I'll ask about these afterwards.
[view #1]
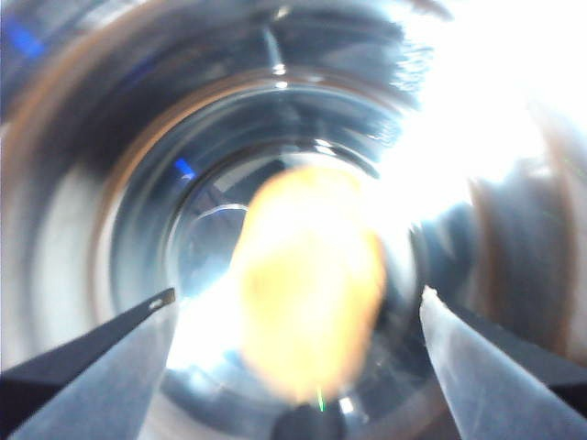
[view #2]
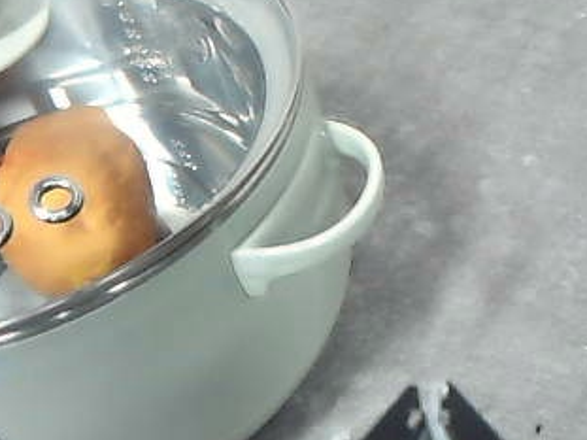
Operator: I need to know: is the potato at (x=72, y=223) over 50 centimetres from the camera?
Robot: No.
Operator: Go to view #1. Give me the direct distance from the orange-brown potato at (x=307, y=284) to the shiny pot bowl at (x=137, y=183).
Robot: Approx. 9.2 centimetres.
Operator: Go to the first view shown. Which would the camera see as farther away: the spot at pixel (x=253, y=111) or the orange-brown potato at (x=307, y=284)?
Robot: The spot at pixel (x=253, y=111).
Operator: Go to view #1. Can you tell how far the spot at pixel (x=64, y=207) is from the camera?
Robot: Approx. 16.3 centimetres.
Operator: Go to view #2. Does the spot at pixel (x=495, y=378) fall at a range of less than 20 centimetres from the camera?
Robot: No.
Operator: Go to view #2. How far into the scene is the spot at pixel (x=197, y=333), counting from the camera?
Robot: Approx. 30.0 centimetres.
